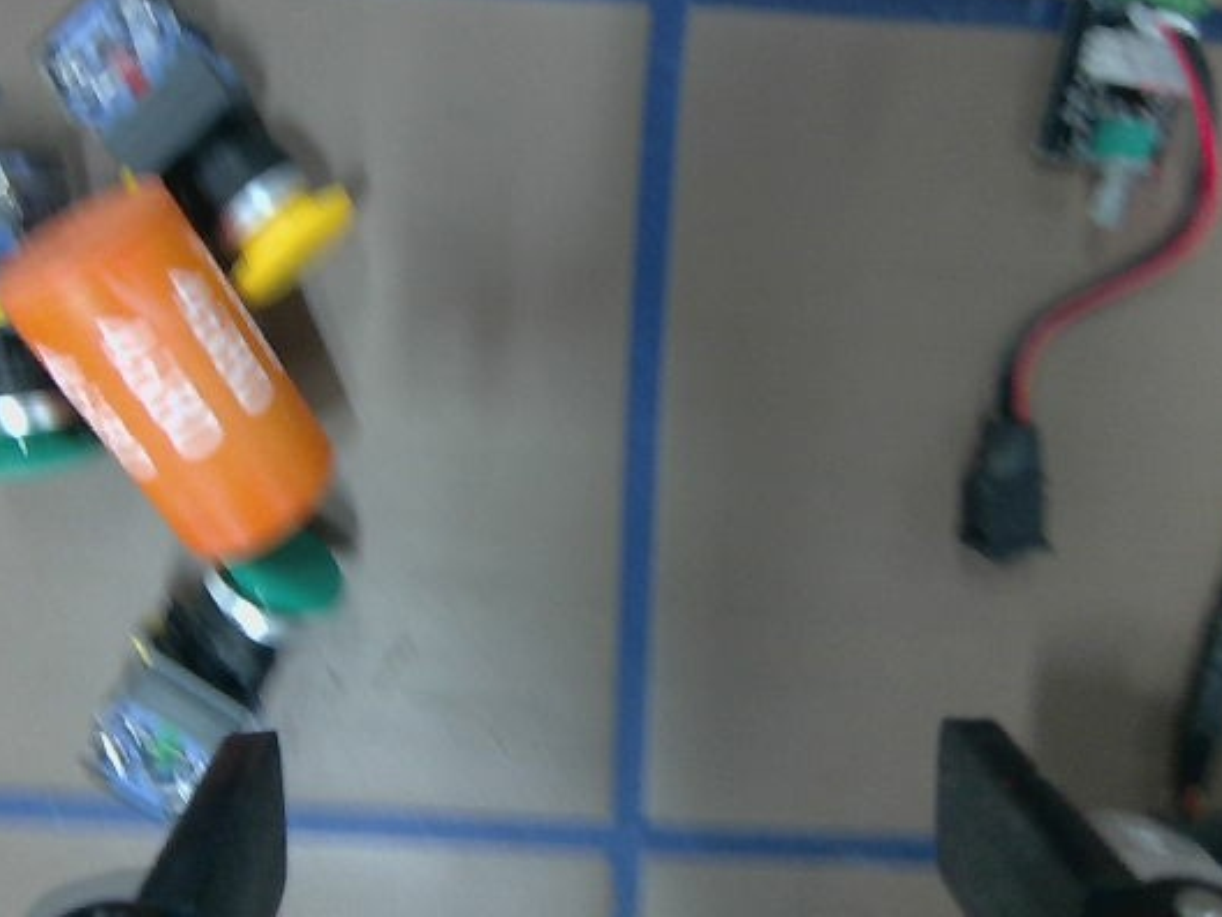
1. To pick up the orange cylinder at (112,290), how wide is it across? In mm, please. Roughly is fine.
44 mm
2. the depth at the orange cylinder at (112,290)? In mm, please. Roughly is fine.
231 mm
3. how long the orange cylinder at (112,290) in real life
In mm, please. Roughly is fine.
92 mm
